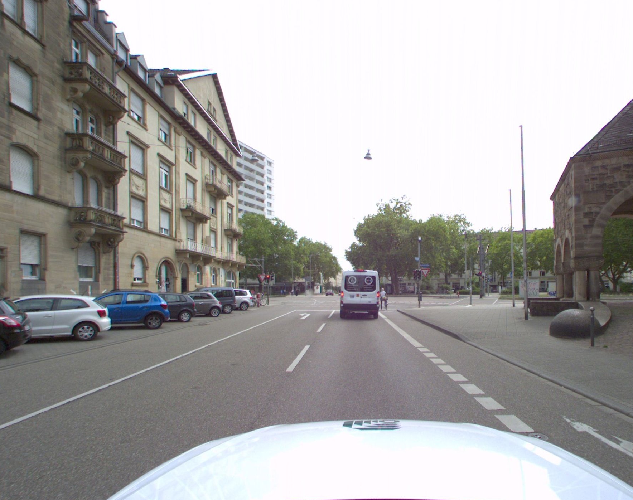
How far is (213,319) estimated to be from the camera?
2076 centimetres

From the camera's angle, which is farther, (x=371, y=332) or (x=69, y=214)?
(x=69, y=214)

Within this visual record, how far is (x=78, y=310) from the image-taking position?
12148 millimetres

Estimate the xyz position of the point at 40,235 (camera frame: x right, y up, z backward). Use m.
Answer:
(-12.49, 0.51, -18.33)

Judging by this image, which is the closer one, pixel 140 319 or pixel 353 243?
pixel 140 319

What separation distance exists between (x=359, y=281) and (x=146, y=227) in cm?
1695

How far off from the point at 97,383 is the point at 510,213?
23.4 m

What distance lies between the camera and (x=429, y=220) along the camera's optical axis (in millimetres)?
69786

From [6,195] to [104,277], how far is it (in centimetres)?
648

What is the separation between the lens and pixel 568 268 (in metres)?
15.9

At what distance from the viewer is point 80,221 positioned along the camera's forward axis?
19.9 metres

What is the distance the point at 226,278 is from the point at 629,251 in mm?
66851

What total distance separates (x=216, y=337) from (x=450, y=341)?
775 centimetres

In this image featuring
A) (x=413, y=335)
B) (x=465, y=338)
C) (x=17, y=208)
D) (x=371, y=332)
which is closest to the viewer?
(x=465, y=338)

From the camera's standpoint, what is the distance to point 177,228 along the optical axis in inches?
1221

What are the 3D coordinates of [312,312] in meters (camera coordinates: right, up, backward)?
(-0.10, -4.34, -24.09)

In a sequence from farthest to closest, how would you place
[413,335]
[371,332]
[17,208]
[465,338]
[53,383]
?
[17,208]
[371,332]
[413,335]
[465,338]
[53,383]

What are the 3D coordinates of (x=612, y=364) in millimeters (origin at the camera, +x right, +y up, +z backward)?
(5434, -2058, -5451)

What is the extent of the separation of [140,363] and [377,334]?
679 cm

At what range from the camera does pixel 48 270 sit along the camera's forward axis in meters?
18.4

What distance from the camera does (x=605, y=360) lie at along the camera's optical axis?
584 centimetres

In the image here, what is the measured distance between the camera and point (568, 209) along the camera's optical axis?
15104 mm

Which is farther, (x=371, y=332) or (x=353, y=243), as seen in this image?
(x=353, y=243)
